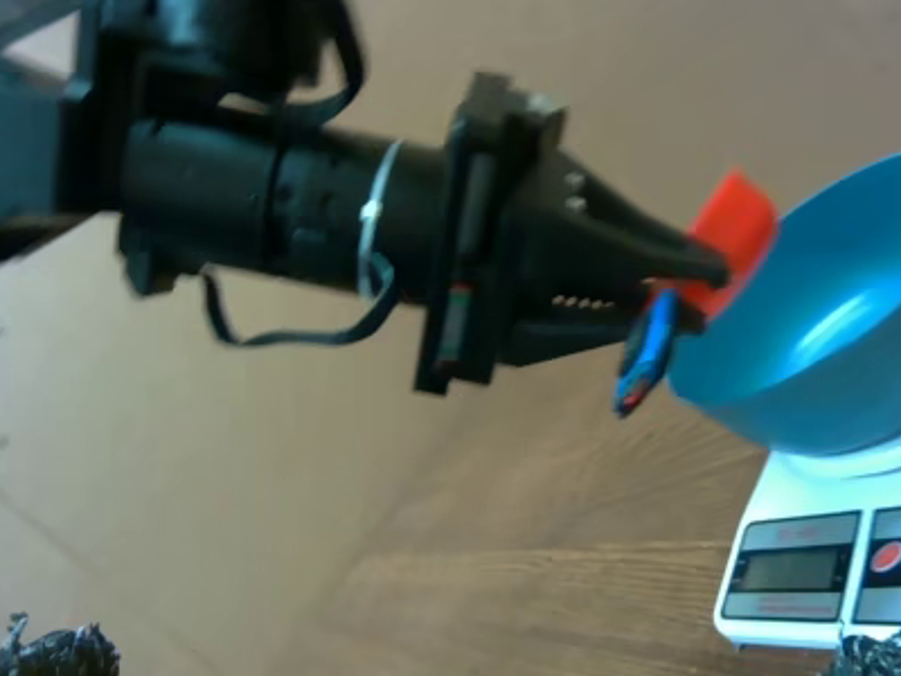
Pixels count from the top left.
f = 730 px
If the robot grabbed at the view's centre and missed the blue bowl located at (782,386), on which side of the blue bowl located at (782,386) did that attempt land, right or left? left
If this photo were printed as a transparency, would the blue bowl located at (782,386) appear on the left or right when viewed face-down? left
